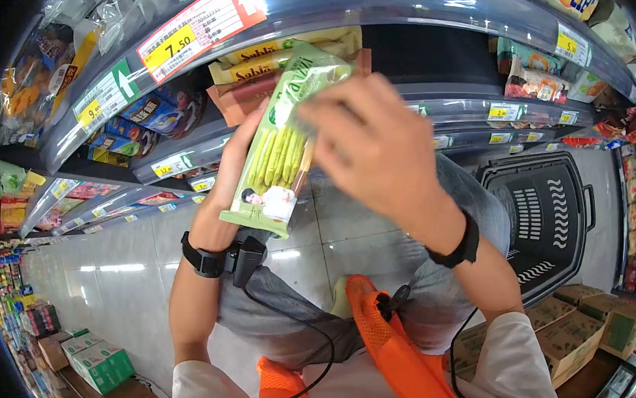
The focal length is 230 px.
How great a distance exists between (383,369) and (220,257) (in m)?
0.275

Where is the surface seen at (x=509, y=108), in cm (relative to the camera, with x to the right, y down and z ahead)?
(33.8, -17.0, 28.8)

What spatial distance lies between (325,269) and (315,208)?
0.715 ft

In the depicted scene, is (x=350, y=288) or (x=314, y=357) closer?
(x=314, y=357)

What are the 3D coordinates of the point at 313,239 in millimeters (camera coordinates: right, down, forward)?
(-15, 138, 797)

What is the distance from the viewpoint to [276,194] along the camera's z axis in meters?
0.220

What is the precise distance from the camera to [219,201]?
8.63 inches

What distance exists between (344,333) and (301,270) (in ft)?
1.237

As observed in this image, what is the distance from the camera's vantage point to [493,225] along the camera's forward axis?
10.07 inches

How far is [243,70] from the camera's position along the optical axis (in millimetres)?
261

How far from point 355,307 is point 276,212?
1.066 feet

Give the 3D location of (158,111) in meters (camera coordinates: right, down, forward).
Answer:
(-0.217, -0.119, 0.244)

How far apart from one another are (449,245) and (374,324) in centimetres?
23.5

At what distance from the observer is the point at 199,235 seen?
0.768 feet

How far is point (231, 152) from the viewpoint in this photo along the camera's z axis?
0.664 feet

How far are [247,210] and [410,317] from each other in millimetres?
366

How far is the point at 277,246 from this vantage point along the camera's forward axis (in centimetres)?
79.4

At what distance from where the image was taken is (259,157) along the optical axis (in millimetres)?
208

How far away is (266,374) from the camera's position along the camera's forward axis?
0.320 m
